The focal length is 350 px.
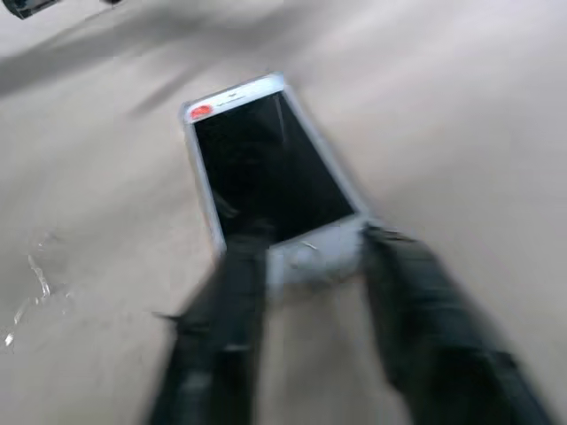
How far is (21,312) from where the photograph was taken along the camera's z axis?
13.5cm

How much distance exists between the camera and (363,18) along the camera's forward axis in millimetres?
205

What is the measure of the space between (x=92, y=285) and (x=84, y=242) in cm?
2.4

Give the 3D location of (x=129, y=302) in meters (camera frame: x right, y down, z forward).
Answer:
(-0.056, 0.034, 0.130)

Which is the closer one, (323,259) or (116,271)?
(323,259)

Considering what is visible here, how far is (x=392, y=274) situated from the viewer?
7.1 cm

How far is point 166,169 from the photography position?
16.8cm

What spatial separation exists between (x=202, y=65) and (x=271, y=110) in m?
0.073

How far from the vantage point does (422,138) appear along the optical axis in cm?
14.5

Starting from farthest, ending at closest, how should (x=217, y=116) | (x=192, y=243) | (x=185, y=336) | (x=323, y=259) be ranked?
(x=217, y=116) > (x=192, y=243) > (x=323, y=259) > (x=185, y=336)

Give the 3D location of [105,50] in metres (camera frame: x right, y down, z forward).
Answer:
(-0.127, -0.119, 0.253)

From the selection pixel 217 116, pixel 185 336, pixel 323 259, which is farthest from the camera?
pixel 217 116

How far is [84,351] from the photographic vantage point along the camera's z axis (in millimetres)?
122

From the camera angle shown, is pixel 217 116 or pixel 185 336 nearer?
pixel 185 336

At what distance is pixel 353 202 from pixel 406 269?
0.059 metres

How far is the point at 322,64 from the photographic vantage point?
0.613 ft

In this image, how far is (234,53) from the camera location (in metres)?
0.211

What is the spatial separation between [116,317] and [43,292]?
0.123ft

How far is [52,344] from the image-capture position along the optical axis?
0.126 m

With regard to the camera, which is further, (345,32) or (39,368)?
(345,32)

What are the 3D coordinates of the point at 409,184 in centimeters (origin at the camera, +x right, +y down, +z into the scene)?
(5.0, -1.0, 13.3)

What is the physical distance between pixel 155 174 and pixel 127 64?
0.372 ft

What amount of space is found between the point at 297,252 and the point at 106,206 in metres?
0.099
